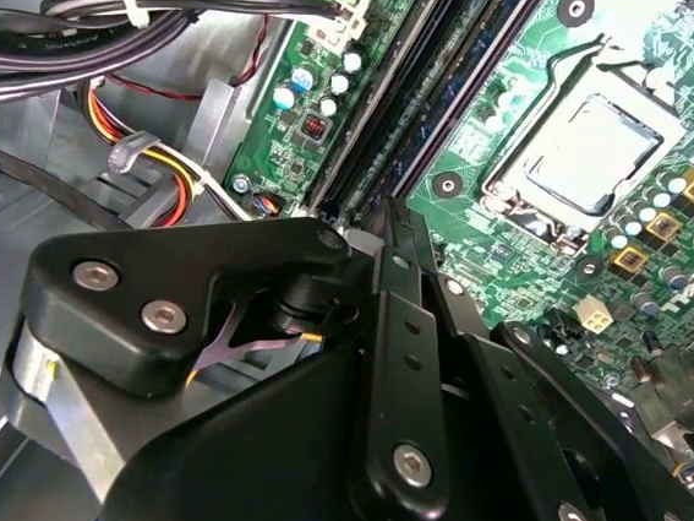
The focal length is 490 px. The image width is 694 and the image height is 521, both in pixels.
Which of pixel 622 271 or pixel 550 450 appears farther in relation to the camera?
pixel 622 271

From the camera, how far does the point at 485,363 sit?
95 mm

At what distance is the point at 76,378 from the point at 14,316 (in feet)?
0.20

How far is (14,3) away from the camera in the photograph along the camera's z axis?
0.636 ft

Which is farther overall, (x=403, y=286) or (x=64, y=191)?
(x=64, y=191)

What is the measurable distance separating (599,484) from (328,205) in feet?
0.45

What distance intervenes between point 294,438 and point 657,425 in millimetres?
225

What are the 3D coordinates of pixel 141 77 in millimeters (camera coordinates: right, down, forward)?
(-85, -75, 201)

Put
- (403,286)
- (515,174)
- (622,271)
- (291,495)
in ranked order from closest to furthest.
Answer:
1. (291,495)
2. (403,286)
3. (515,174)
4. (622,271)

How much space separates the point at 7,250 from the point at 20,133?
1.84 inches

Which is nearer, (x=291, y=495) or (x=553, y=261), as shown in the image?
(x=291, y=495)

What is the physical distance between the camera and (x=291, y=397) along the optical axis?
75 mm

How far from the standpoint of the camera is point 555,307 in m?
0.22

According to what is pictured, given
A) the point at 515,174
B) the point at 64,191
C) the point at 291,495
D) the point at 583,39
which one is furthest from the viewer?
the point at 515,174

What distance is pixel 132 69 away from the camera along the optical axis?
0.655ft

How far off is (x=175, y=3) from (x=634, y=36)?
14.7cm

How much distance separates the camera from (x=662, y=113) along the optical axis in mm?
170

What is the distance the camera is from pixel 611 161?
0.590ft

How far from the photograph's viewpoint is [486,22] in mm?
161

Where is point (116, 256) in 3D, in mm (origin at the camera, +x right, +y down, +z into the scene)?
(-38, -1, 81)

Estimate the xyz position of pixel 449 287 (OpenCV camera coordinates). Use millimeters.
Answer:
(28, 7, 132)

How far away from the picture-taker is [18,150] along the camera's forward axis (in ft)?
0.52

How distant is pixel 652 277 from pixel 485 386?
0.16 metres
